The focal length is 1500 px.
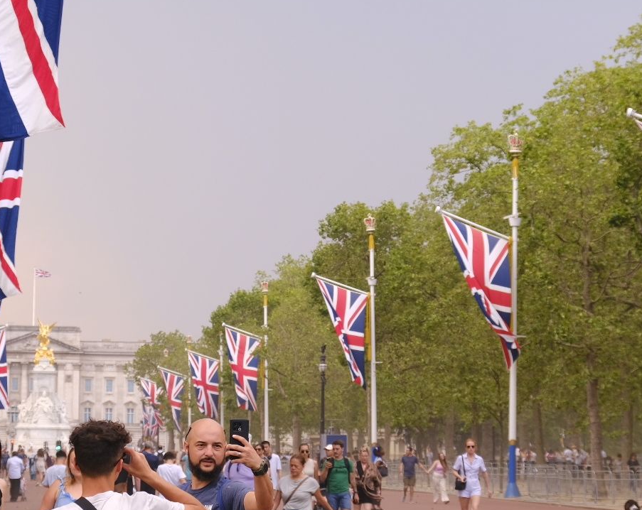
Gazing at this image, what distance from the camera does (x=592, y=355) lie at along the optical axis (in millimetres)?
48715

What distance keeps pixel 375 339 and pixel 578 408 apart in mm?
17739

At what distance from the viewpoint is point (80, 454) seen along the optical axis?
550cm

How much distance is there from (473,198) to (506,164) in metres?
4.25

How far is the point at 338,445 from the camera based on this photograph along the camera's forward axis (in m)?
23.1

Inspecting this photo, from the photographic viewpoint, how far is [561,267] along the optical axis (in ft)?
164

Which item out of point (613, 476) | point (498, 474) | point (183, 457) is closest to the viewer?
point (613, 476)

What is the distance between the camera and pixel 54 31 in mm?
13248

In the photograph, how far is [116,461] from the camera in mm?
5565

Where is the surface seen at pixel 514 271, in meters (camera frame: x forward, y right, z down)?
(46.20, 5.98, 0.51)

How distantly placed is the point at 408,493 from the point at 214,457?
158ft

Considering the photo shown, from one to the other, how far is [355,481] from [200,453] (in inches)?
773

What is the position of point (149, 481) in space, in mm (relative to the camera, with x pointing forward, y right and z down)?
(5819, -663, 877)

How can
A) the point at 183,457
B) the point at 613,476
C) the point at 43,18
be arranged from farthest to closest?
the point at 183,457
the point at 613,476
the point at 43,18

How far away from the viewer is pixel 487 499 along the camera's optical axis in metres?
49.1

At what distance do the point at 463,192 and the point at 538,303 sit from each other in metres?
18.1

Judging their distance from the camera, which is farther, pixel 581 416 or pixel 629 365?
pixel 581 416

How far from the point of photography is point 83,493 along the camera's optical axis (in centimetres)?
563

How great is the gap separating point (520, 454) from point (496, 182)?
2206 cm

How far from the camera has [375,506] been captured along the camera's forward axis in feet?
127

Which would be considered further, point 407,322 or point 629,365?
point 407,322

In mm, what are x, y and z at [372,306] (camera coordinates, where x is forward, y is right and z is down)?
(62560, 2137, 2152)

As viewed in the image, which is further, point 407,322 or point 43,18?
point 407,322
